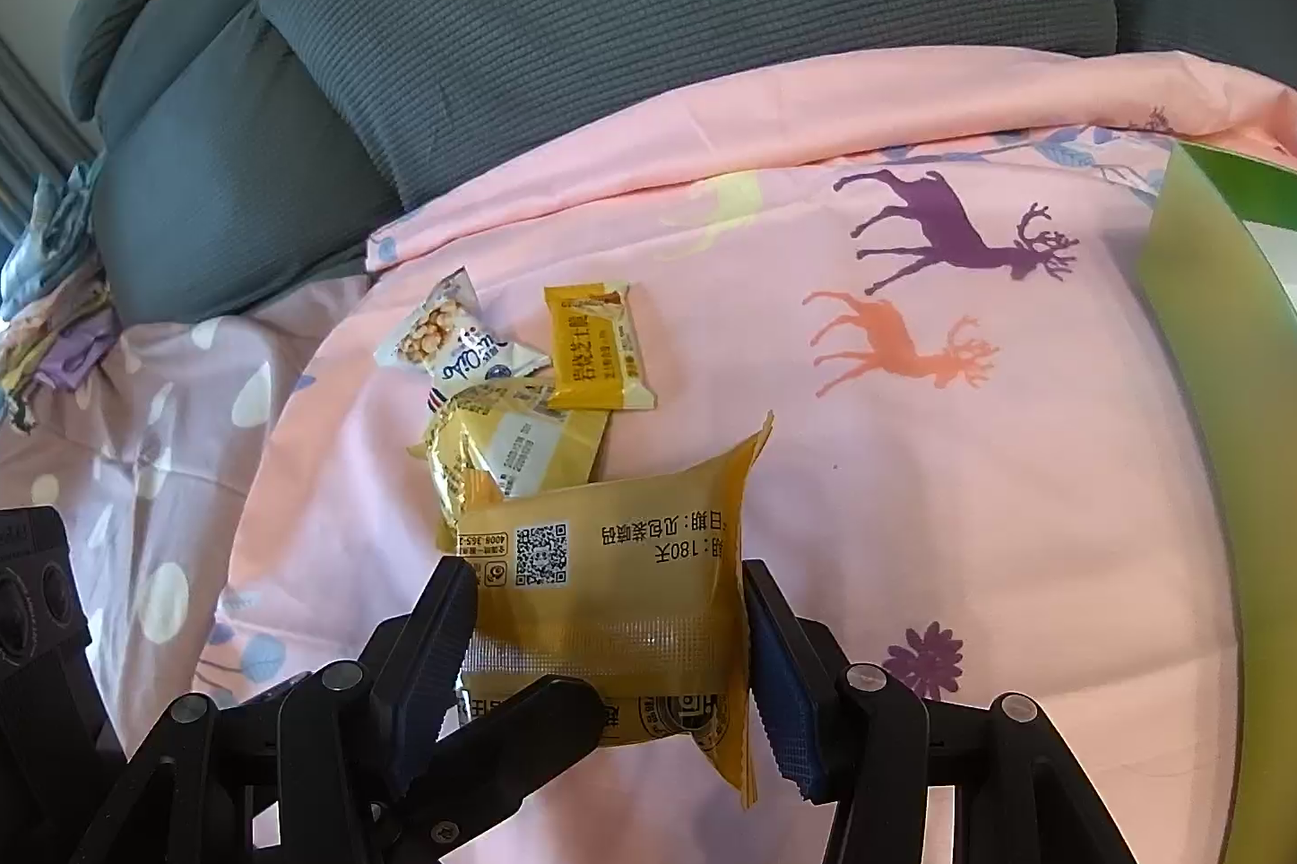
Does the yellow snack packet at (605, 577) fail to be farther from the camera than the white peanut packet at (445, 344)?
Yes.

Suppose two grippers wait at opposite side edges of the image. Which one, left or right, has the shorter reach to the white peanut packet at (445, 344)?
Left.

